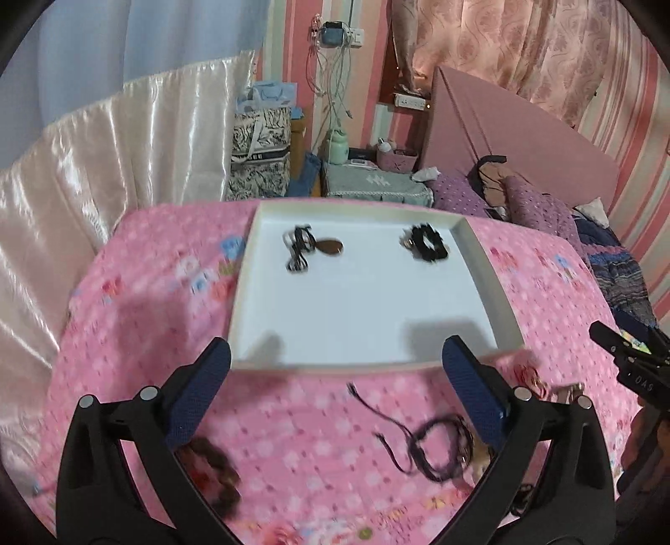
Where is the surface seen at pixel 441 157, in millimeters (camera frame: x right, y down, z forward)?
(518, -531, 1096)

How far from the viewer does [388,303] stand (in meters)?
0.308

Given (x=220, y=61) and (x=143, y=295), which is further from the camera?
(x=220, y=61)

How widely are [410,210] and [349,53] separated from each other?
96.4cm

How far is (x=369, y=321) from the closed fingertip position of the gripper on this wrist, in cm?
16.7

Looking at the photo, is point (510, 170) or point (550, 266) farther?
point (510, 170)

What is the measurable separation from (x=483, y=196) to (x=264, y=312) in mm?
1156

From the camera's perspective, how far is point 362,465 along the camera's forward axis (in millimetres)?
186

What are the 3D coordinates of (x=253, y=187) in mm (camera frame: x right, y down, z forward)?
(-286, -285, 859)

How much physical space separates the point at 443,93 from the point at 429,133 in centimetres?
21.5

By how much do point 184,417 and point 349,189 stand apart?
3.422 ft

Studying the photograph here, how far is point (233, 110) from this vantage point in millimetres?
558

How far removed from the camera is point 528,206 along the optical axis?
2.795ft

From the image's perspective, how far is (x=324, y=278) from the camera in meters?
0.324

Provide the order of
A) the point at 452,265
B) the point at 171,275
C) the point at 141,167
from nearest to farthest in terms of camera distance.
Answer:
the point at 171,275, the point at 452,265, the point at 141,167

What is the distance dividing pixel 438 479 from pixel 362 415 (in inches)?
4.24

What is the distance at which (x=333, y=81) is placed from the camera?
95.4 cm

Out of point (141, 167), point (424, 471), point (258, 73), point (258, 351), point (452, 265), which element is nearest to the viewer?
point (424, 471)

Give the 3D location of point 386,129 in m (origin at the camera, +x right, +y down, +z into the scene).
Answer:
(0.257, -0.686, 1.143)

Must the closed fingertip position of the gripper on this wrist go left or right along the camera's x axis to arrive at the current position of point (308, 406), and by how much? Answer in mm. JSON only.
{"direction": "left", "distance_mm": 25}

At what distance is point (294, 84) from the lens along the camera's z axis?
93.1cm

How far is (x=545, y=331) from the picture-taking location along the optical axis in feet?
0.957

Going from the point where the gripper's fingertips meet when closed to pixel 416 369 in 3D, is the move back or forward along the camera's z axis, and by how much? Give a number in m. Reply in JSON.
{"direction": "forward", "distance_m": 0.104}

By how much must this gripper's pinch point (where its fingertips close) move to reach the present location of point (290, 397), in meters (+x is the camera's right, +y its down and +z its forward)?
(-0.043, 0.091, 0.095)

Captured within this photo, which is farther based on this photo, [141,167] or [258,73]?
[258,73]

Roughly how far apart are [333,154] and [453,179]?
591 millimetres

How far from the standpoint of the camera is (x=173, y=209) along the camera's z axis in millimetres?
386
